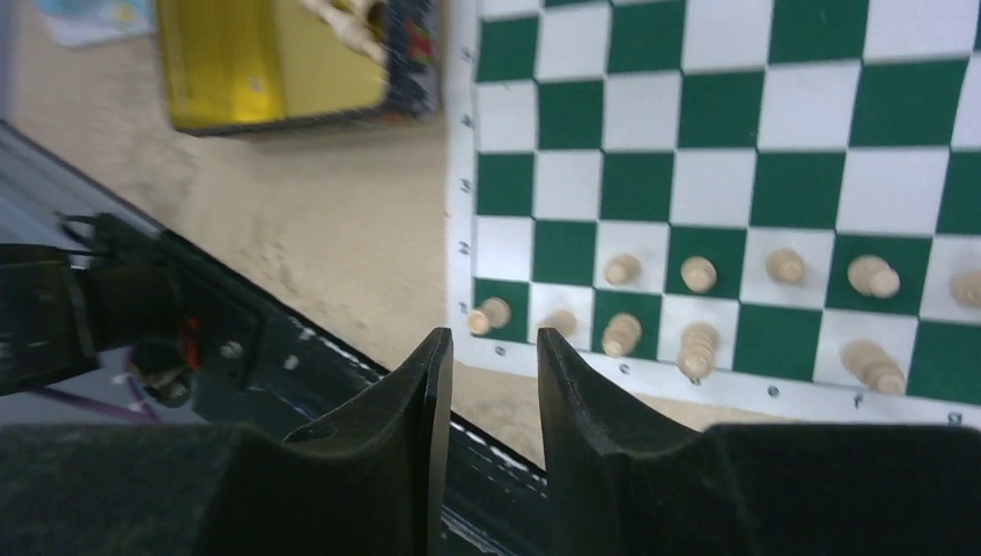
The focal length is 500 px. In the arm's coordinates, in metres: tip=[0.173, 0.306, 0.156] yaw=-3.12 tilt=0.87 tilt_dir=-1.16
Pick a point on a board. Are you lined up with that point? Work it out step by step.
Board: at (720, 130)
Going straight down, the gripper lands at: (603, 288)
Error right in the image ≈ 0.057 m
Error up in the image ≈ 0.079 m
Image right, in the arm's axes = (cos(yaw), sin(yaw)) = (cos(-3.12), sin(-3.12)) = (-1.000, -0.022)
Image up, in the arm's axes = (-sin(yaw), cos(yaw)) = (0.022, -1.000)
Move = error right × image right + error up × image up = 0.057 × (-1.000, -0.022) + 0.079 × (0.022, -1.000) = (-0.055, -0.080) m
Goal = tip + move = (0.173, 0.306) + (-0.055, -0.080) = (0.118, 0.226) m
Length of the move = √((-0.055)² + (-0.080)²) = 0.097 m
Lined up (within 0.02 m)? 0.097 ≥ 0.02, so no
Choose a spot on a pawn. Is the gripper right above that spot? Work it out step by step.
Pawn: at (488, 317)
Going straight down, the gripper lands at: (603, 288)
Error right in the image ≈ -0.056 m
Error up in the image ≈ -0.017 m
Image right, in the arm's axes = (cos(yaw), sin(yaw)) = (cos(-3.12), sin(-3.12)) = (-1.000, -0.022)
Image up, in the arm's axes = (-sin(yaw), cos(yaw)) = (0.022, -1.000)
Move = error right × image right + error up × image up = -0.056 × (-1.000, -0.022) + (-0.017) × (0.022, -1.000) = (0.056, 0.018) m
Goal = tip + move = (0.173, 0.306) + (0.056, 0.018) = (0.229, 0.324) m
Length of the move = √(0.056² + 0.018²) = 0.059 m
Lined up (within 0.02 m)? 0.059 ≥ 0.02, so no
